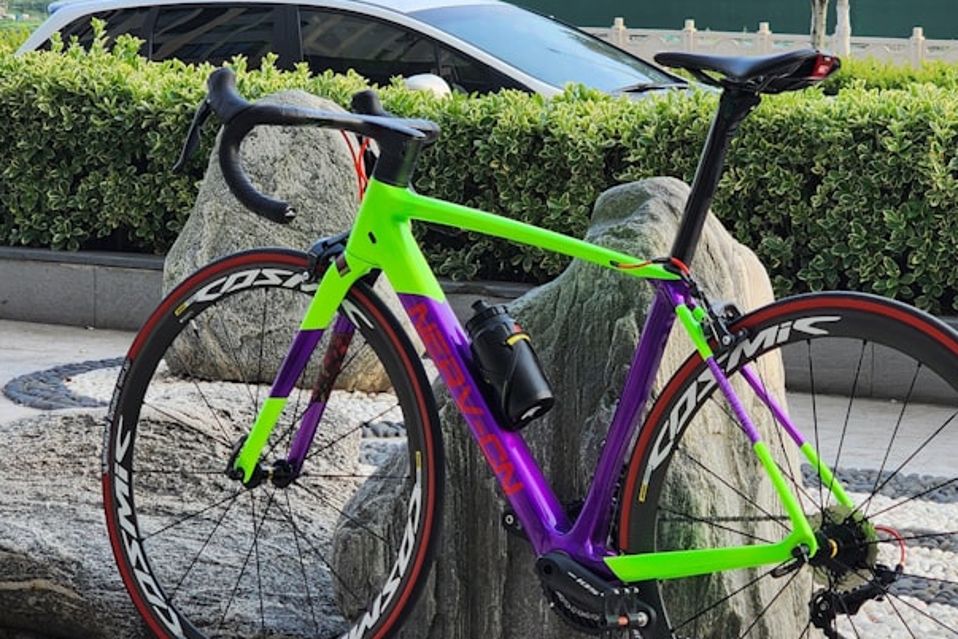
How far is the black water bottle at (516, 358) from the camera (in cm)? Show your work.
Endpoints: (477, 301), (532, 422)
True span: about 25.6 cm
Span in the image = sqrt((532 - 477)^2 + (422 - 301)^2) = 133 px
Focal length: about 1790 px
Distance from the camera = focal length * true span / span in the image = 1790 * 25.6 / 133 = 344.5 cm
